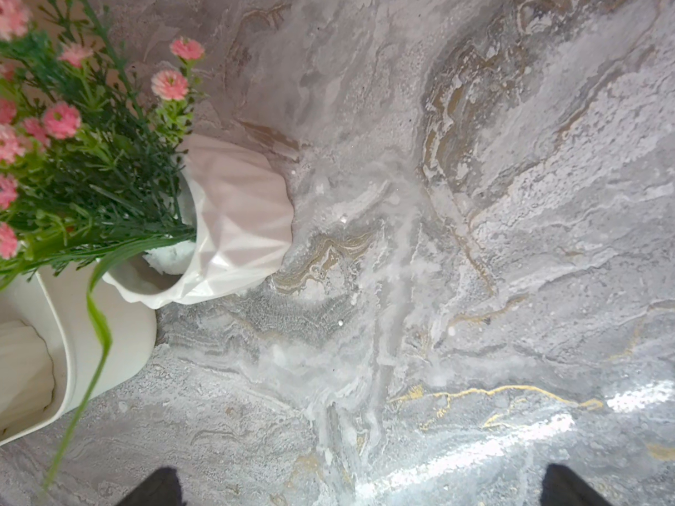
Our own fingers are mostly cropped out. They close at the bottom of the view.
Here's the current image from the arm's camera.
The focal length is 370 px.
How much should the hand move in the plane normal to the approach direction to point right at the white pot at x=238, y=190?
left 6.3 centimeters, up 3.7 centimeters

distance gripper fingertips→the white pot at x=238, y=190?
15.1 centimeters

